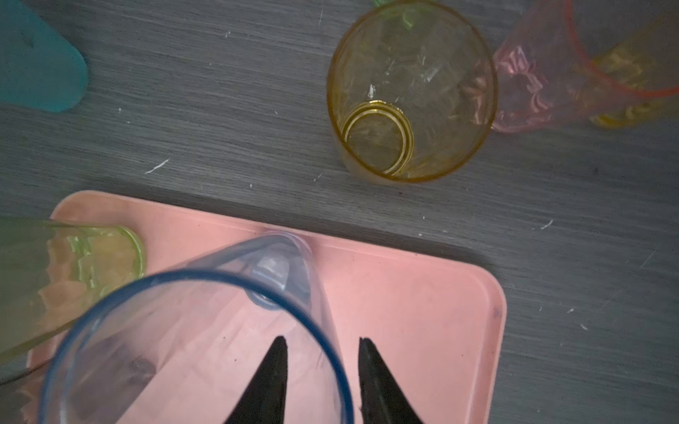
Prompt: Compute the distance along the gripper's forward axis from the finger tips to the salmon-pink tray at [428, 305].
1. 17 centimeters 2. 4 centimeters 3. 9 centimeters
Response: 3.

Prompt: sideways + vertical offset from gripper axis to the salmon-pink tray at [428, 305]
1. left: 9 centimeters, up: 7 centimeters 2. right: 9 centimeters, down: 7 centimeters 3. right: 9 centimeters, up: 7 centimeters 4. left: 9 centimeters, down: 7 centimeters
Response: 2.

